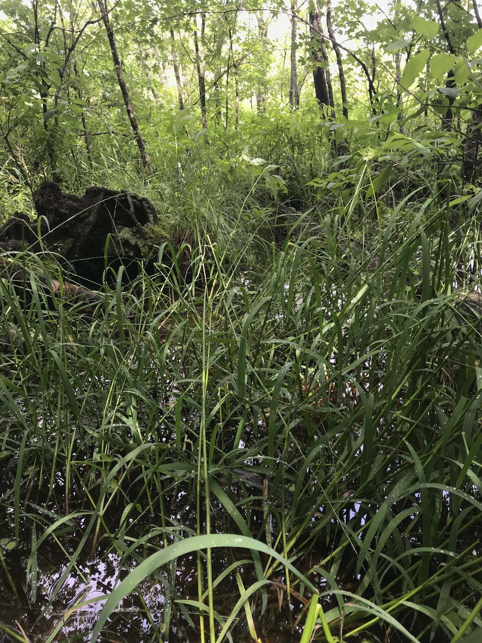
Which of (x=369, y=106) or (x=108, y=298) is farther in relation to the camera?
(x=369, y=106)

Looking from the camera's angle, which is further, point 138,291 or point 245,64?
point 245,64

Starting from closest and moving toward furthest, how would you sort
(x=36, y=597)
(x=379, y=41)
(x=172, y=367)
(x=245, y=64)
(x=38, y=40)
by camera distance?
(x=36, y=597)
(x=172, y=367)
(x=379, y=41)
(x=38, y=40)
(x=245, y=64)

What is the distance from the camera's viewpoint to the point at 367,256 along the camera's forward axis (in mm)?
1382

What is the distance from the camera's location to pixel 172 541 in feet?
3.44

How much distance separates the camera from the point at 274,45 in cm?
570

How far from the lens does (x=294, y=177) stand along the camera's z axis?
3.90 metres

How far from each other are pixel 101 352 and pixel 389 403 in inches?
36.9

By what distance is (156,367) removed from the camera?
140 cm

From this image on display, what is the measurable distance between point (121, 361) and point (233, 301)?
2.35 feet

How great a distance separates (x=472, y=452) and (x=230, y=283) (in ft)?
4.75

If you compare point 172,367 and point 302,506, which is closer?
point 302,506

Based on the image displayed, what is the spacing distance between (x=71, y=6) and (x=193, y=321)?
140 inches

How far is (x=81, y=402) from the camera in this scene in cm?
141

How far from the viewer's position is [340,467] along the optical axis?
3.48ft

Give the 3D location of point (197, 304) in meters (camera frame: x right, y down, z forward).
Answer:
(-0.20, -0.08, 1.86)

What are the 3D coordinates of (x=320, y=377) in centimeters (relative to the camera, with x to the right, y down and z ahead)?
(23, 16, 119)

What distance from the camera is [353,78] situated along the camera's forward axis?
504cm

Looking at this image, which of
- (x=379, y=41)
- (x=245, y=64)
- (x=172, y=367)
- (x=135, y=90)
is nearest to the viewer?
(x=172, y=367)

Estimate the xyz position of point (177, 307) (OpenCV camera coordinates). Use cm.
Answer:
(-25, -6, 158)

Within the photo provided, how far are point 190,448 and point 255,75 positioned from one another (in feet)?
19.9

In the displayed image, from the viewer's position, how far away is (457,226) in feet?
5.52

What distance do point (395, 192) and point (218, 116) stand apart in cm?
279
